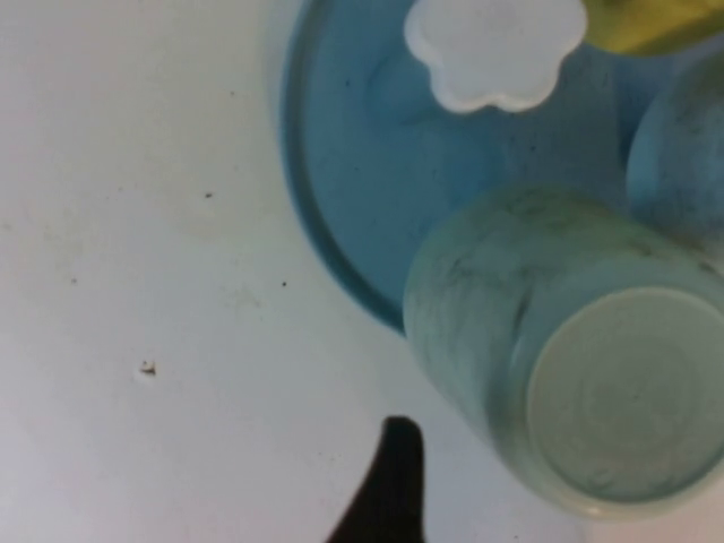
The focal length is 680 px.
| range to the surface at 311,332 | 288mm. |
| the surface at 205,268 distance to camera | 280mm. |
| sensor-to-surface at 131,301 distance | 281mm. |
